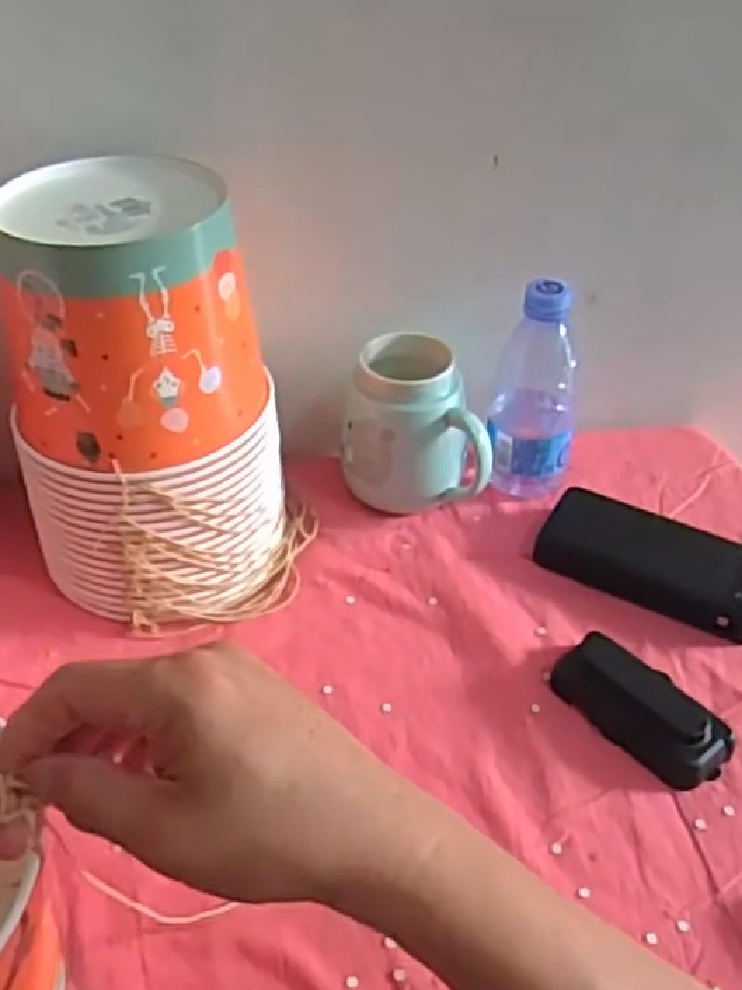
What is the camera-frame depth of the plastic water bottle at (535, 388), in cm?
69.1
